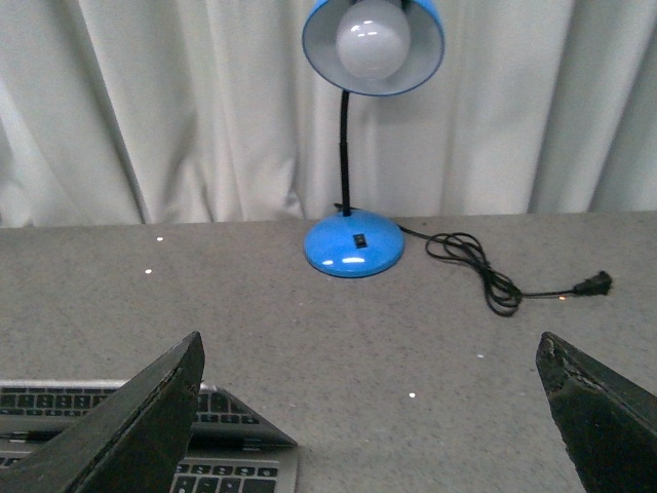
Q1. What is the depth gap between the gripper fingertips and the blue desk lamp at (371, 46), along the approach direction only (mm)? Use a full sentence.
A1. The fingertips would draw even with the blue desk lamp at (371, 46) after a forward move of 281 millimeters.

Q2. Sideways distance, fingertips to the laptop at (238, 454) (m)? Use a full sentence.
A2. The arm's lateral step to align the jaws with the laptop at (238, 454) is 0.085 meters left.

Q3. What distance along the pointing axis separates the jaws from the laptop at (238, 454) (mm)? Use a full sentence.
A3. The approach-axis offset between the TCP and the laptop at (238, 454) is 137 millimeters.

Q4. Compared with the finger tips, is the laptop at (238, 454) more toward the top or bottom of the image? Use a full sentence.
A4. The laptop at (238, 454) is closer to the bottom edge than the finger tips.

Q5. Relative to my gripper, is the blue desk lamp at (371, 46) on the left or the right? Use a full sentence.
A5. For alignment with the blue desk lamp at (371, 46), the direction of travel is right.

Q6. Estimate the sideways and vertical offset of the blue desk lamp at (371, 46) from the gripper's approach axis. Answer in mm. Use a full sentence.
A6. The sideways and vertical offset from the gripper's axis to the blue desk lamp at (371, 46) is 24 millimeters right and 49 millimeters up.

